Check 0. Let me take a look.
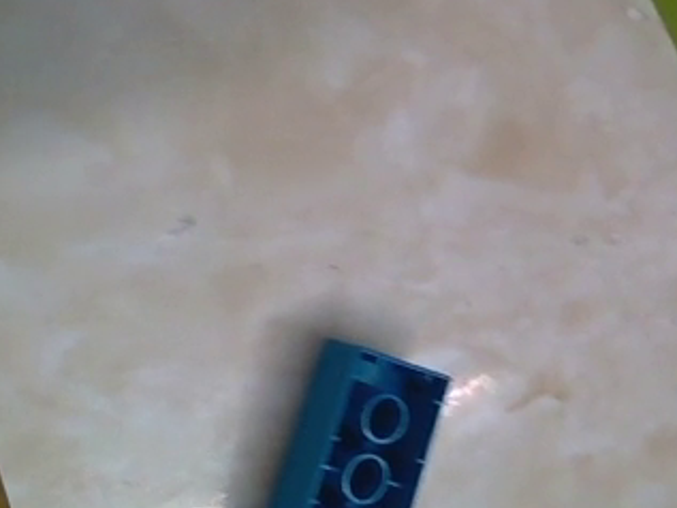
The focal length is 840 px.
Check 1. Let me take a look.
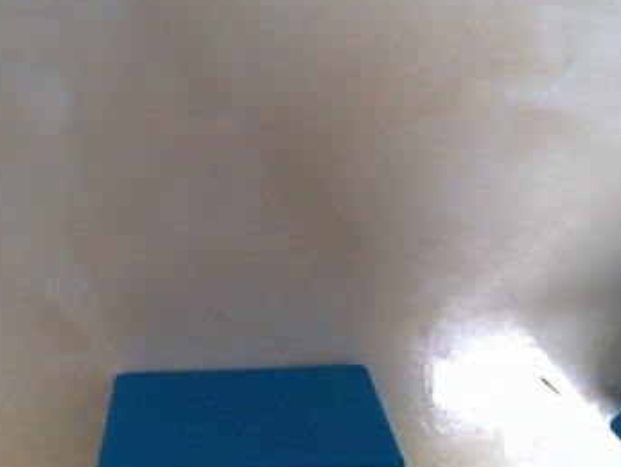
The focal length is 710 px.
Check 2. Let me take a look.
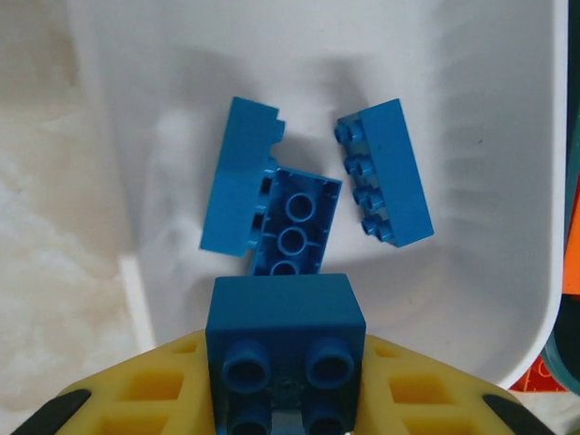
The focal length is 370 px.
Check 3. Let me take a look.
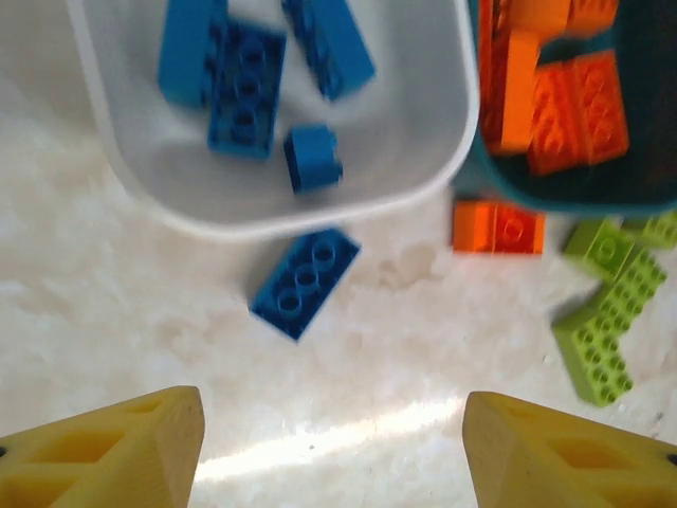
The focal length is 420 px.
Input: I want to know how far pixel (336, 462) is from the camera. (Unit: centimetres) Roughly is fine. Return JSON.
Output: {"result_cm": 26}
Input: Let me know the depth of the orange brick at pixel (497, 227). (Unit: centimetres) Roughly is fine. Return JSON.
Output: {"result_cm": 26}
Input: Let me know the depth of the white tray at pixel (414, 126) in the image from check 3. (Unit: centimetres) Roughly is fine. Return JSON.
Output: {"result_cm": 23}
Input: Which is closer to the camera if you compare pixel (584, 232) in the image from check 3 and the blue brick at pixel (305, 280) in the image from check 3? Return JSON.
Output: {"result": "blue brick at pixel (305, 280) in the image from check 3"}
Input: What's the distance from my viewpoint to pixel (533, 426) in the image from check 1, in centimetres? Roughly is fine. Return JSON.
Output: {"result_cm": 10}
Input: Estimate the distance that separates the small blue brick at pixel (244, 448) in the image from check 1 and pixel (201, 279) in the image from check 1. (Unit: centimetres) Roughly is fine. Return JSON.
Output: {"result_cm": 2}
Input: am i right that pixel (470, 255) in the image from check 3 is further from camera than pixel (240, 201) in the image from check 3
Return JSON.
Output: {"result": true}
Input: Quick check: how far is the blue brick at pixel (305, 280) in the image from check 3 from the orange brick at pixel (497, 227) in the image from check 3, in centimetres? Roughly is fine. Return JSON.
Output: {"result_cm": 12}
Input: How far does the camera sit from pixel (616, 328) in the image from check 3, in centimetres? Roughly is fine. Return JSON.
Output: {"result_cm": 29}
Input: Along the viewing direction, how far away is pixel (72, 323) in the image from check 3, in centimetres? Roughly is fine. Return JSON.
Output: {"result_cm": 22}
